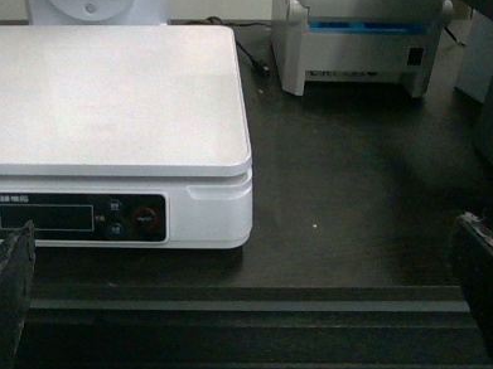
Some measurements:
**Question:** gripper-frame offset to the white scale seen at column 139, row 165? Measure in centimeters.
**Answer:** Left: 4.8 cm, down: 13.0 cm, forward: 21.7 cm.

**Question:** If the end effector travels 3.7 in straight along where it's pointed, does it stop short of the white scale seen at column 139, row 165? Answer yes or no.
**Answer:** Yes.

